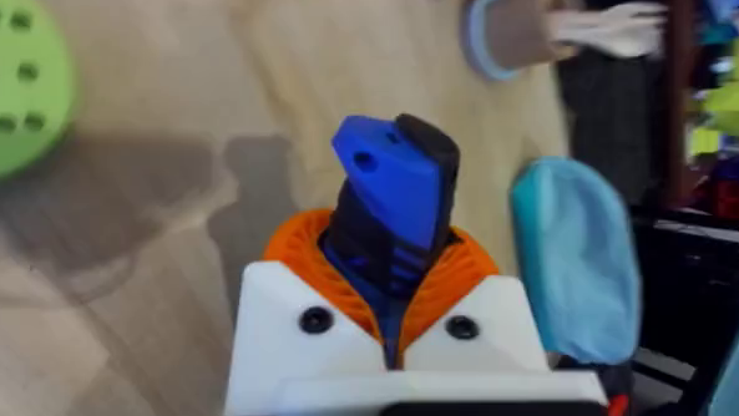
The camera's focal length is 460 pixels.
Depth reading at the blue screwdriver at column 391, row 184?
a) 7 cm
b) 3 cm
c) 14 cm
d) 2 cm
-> c)
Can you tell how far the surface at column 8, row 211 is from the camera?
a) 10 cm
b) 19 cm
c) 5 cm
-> b)
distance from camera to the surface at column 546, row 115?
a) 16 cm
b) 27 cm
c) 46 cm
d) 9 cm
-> c)
